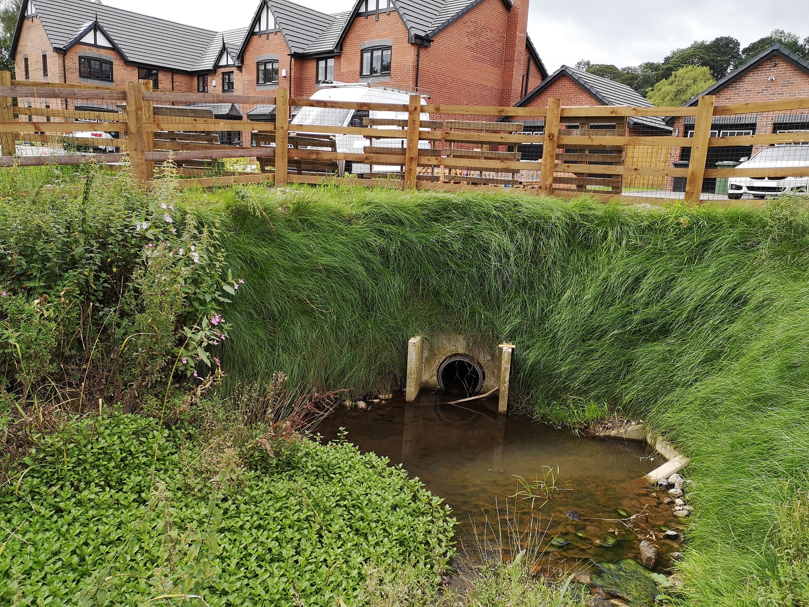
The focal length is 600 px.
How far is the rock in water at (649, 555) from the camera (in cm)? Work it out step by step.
Opposite edges: (647, 540), (650, 567)
Real size ~ 20.0 cm
Apparent size = sqrt((650 - 647)**2 + (567 - 540)**2) = 27 px
Depth = focal length * real size / apparent size = 600 * 20.0 / 27 = 444.4 cm
